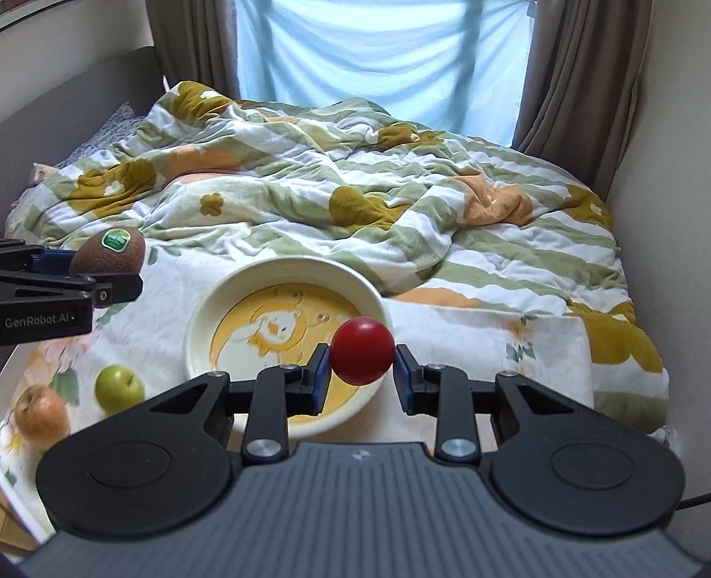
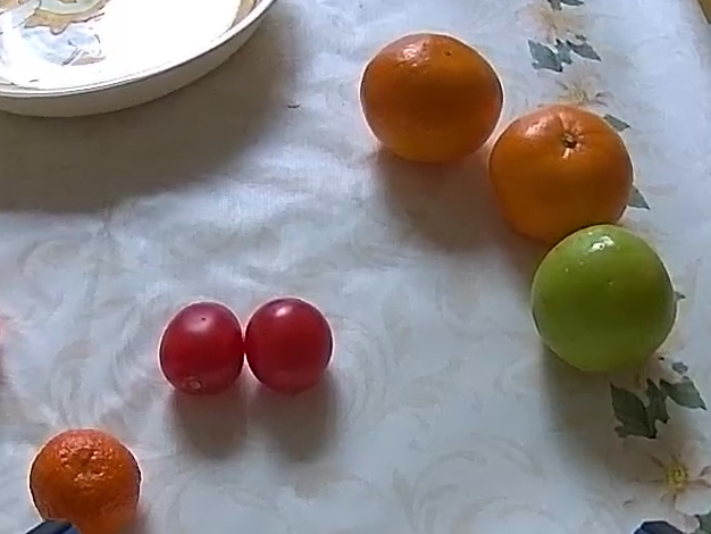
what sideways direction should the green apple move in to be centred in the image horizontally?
Left.
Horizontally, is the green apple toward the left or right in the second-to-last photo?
Left.
